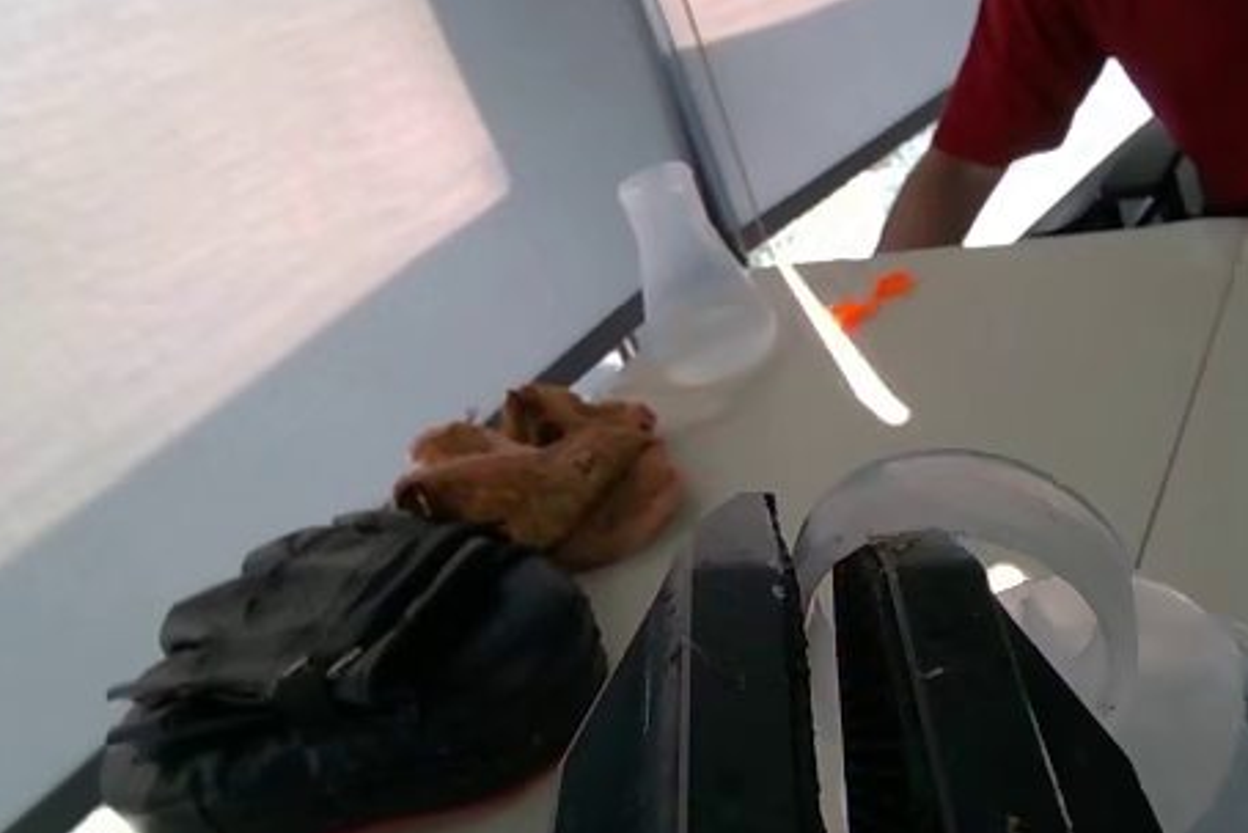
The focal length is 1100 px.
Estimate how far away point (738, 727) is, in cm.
6.6
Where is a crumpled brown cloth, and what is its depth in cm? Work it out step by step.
Location: (542, 474)
Endpoints: (444, 426), (681, 515)
Size in the image = sqrt((681 - 444)**2 + (515 - 426)**2) = 253 px
True size ~ 13.9 cm
Depth = focal length * true size / size in the image = 1100 * 13.9 / 253 = 60.4 cm
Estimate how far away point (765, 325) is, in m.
0.741
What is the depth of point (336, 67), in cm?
82.5
